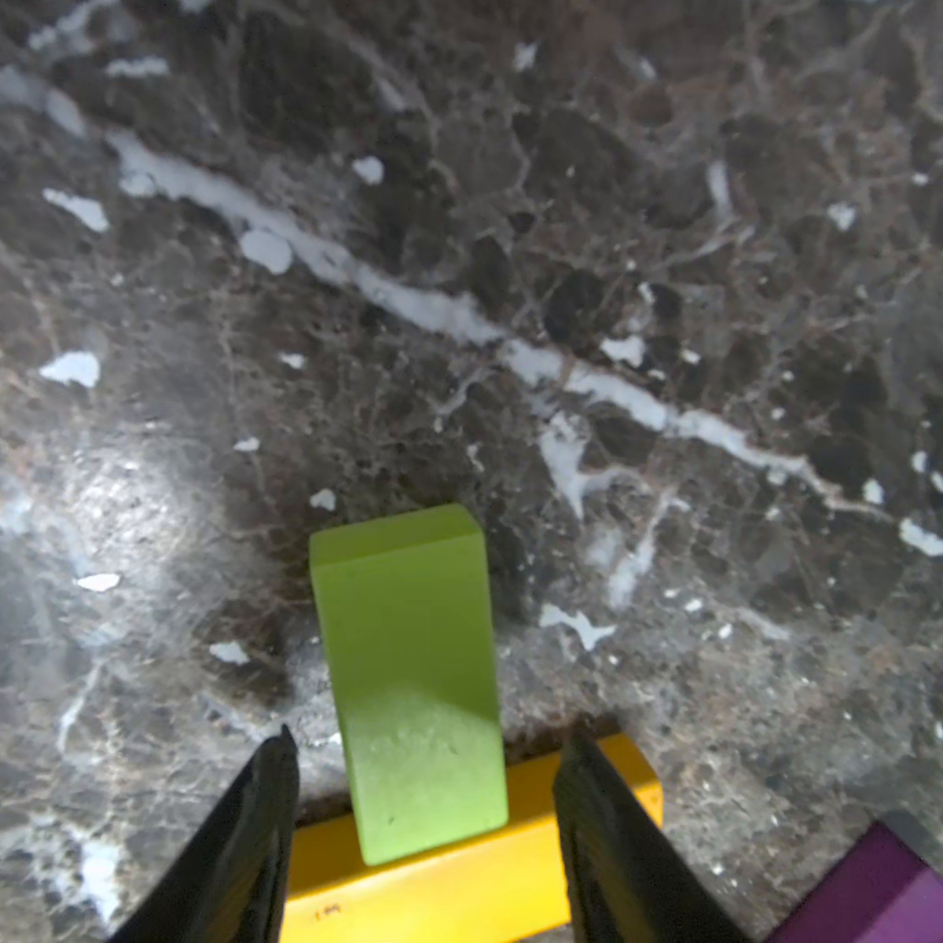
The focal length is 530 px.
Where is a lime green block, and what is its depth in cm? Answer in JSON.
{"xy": [395, 571], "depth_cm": 8.8}
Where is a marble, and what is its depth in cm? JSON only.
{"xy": [725, 289], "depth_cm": 10.4}
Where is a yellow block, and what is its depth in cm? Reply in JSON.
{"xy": [485, 889], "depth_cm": 10.8}
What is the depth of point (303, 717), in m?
0.108
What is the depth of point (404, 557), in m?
0.088
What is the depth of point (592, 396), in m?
0.104
